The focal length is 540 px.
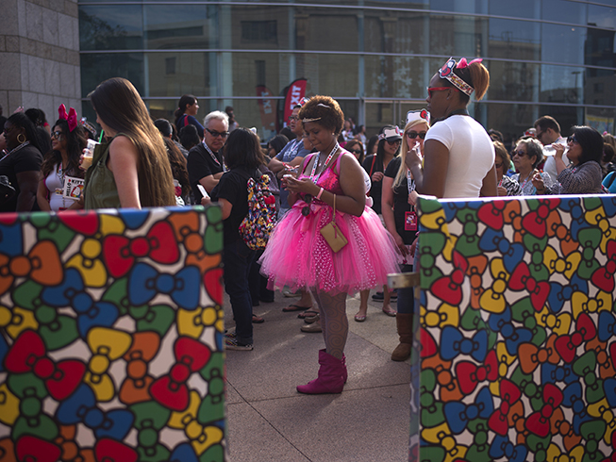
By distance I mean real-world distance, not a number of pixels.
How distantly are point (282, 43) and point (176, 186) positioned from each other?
1525 cm

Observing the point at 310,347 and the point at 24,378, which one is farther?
the point at 310,347

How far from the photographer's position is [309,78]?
65.4 ft

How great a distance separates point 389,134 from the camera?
6.70 m

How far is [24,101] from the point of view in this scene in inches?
641

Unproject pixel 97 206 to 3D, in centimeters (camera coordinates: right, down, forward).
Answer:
(-116, -14, 301)

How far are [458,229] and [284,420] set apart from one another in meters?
2.29

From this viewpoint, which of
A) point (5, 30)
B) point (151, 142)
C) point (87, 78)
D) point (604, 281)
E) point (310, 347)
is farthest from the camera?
point (87, 78)

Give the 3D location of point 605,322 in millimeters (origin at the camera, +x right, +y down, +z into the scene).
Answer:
(1355, 419, 2441)

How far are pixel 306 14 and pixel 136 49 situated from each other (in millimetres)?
6203

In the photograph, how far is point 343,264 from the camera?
415 centimetres

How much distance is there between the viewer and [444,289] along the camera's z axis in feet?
6.83

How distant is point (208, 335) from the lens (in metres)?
1.86

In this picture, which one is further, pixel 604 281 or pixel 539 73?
pixel 539 73

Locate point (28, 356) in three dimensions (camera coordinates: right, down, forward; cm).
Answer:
(-87, 39, 170)

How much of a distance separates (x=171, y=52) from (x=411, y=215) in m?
16.5

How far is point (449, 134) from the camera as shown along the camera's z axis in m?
3.20

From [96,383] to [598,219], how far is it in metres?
2.17

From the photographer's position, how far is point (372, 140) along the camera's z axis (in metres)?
9.56

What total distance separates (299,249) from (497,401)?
7.66ft

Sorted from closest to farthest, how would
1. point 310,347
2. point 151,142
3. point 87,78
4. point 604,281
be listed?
point 604,281 → point 151,142 → point 310,347 → point 87,78

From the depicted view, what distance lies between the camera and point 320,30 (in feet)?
65.3

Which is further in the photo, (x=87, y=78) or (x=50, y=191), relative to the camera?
(x=87, y=78)
